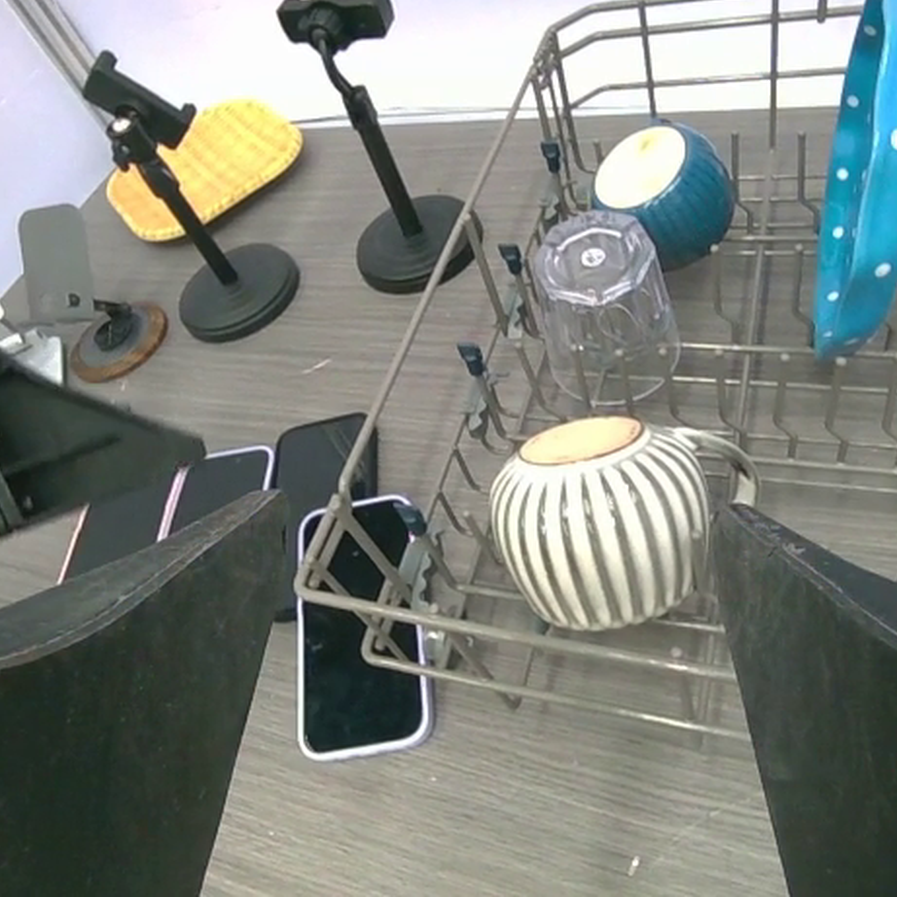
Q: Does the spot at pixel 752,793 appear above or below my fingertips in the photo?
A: The spot at pixel 752,793 appears below the fingertips in the photo.
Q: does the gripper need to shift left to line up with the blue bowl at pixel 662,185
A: No.
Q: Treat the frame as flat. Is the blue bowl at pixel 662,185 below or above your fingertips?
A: The blue bowl at pixel 662,185 appears above the fingertips in the frame.
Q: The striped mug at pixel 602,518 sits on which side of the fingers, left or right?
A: right
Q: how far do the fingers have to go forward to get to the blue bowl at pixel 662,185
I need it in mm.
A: Roughly 317 millimetres ahead of the tips.
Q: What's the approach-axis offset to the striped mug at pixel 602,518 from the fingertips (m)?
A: I'd say 0.090 metres.
